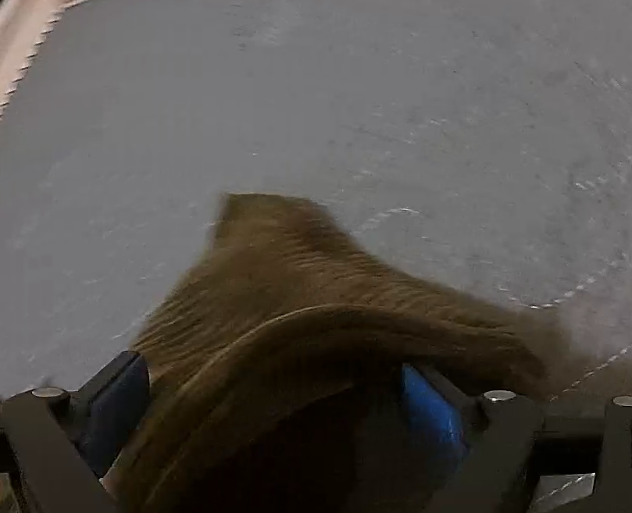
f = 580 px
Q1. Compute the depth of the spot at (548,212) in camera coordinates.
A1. 10.5in

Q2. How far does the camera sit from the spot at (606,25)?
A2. 11.0in

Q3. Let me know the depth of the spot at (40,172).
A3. 31.7in

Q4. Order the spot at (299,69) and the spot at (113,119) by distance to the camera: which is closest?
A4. the spot at (299,69)

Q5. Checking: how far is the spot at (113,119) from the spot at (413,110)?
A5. 18.2in

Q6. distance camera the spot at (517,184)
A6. 11.2in

